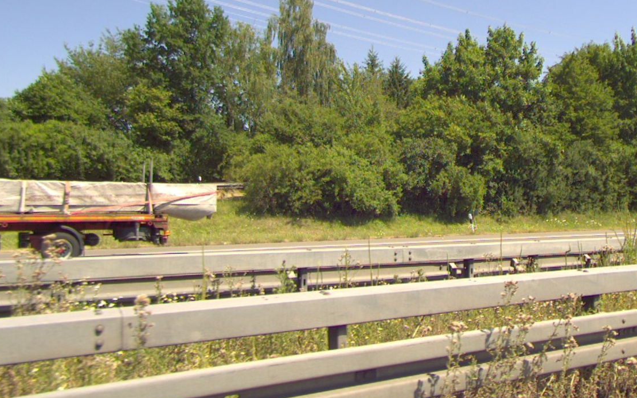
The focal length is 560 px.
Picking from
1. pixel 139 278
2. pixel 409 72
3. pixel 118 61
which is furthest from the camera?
pixel 409 72

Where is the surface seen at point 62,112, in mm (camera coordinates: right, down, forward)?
(-18249, -5999, 42984)

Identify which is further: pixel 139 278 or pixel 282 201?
pixel 282 201

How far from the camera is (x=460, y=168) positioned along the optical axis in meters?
30.3

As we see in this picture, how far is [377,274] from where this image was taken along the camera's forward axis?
560cm

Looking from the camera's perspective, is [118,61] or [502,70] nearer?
[502,70]

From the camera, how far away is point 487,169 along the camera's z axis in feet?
107

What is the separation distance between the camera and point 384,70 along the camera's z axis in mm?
63246

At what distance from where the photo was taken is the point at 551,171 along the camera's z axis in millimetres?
35337

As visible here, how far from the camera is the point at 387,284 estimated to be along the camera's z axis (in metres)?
5.35

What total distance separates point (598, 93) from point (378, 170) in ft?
60.9

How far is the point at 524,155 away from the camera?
34.0 m

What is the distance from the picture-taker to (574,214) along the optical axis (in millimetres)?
34940

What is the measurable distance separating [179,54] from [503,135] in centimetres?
2474

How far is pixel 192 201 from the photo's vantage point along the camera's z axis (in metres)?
15.7

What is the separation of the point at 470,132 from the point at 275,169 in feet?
45.0

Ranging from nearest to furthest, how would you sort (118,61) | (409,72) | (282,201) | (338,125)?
(282,201) → (338,125) → (118,61) → (409,72)

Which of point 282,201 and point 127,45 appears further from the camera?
point 127,45

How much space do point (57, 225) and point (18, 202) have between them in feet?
3.50

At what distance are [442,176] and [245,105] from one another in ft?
79.2

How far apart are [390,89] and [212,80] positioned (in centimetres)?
2041

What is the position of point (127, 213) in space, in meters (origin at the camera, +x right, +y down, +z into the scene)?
(-4.65, 0.34, 14.60)

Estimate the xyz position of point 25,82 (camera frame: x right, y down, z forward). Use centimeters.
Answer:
(-2107, -820, 4357)
